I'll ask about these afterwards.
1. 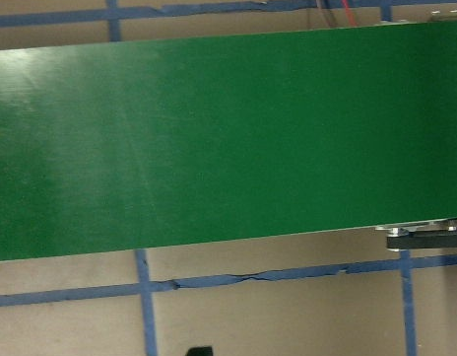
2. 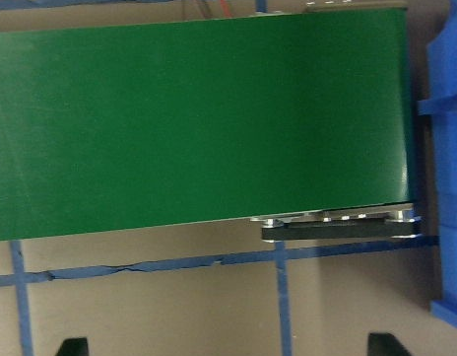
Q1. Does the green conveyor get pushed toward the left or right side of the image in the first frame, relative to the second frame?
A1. right

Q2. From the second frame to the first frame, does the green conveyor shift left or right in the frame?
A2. right

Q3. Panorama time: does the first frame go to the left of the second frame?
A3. yes

